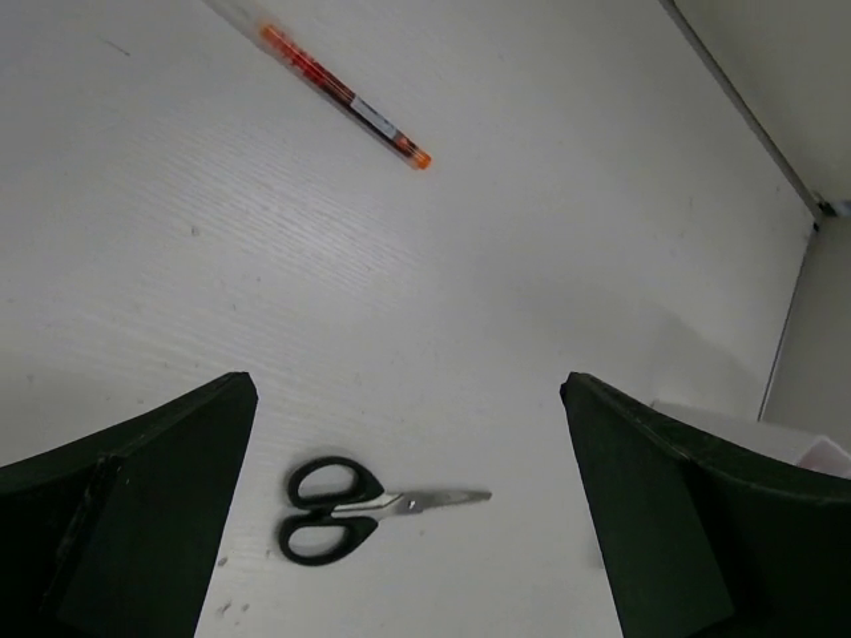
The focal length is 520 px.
Operator: If the hand keeps moving straight where it points, how far until the fingertips are level with the scissors (m)?
Robot: 0.029
Operator: Which side would I find the scissors on relative to my fingers, left or right?
Robot: left
